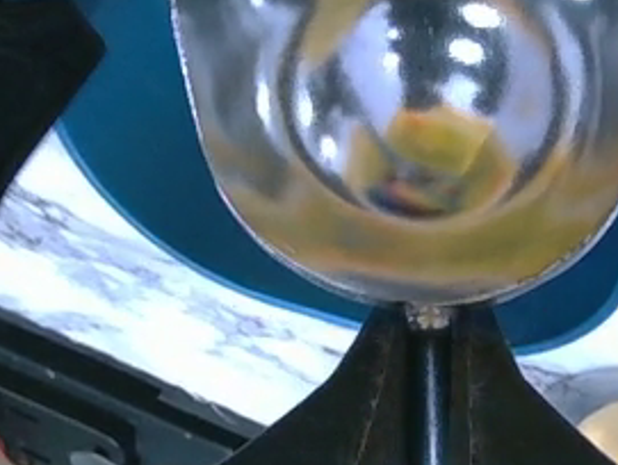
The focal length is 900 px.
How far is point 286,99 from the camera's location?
0.13 metres

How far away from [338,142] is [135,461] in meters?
0.29

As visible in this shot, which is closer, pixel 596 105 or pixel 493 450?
pixel 493 450

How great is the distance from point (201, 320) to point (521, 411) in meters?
0.20

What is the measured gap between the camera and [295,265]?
0.13 meters

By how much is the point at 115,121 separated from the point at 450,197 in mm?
69

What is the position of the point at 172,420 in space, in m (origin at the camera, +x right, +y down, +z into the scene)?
(-0.051, 0.072, 0.360)

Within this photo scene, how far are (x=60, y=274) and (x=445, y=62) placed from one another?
0.21m

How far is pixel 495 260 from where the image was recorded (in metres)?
0.12

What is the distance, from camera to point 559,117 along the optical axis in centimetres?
11.9

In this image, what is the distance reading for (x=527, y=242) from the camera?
0.402ft

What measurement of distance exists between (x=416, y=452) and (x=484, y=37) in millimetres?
58

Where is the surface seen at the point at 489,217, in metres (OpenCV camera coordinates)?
(0.025, -0.002, 0.124)

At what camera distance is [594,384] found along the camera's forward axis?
8.71 inches

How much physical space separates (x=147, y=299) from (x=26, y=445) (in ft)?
0.52

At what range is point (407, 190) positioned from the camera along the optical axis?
126 millimetres

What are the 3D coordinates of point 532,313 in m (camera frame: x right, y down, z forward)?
(0.037, 0.014, 0.146)

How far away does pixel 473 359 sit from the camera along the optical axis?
0.364 ft

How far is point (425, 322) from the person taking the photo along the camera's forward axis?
12.9cm
